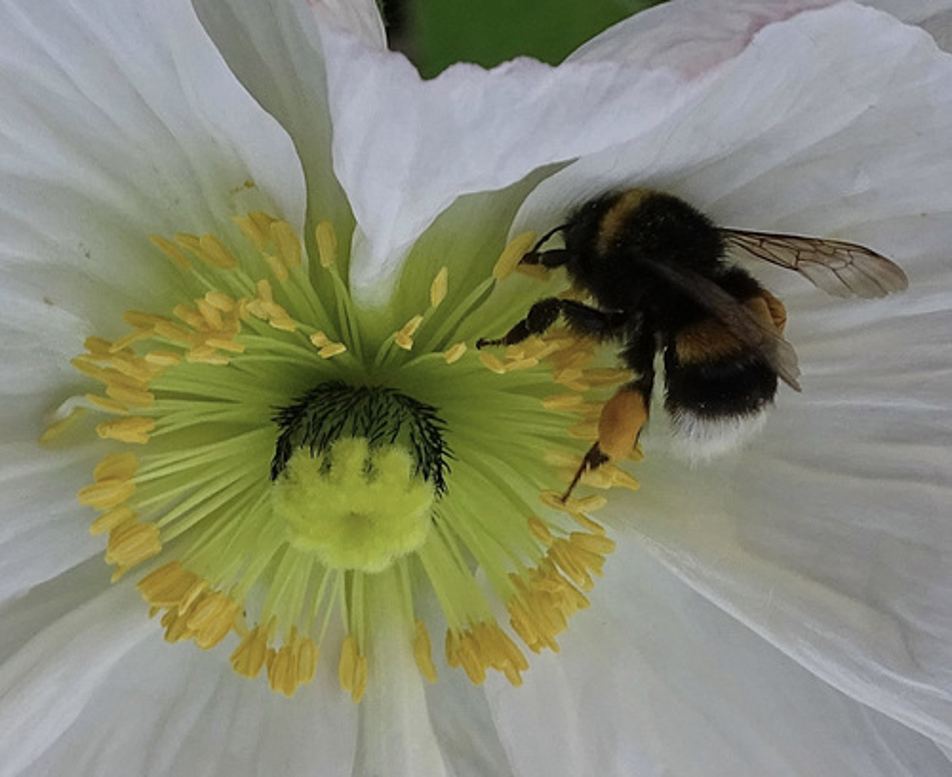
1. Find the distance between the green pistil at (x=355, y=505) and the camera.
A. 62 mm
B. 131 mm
B
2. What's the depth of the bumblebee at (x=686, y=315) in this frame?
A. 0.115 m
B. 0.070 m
A
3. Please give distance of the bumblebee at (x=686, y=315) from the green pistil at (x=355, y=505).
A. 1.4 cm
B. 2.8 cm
B
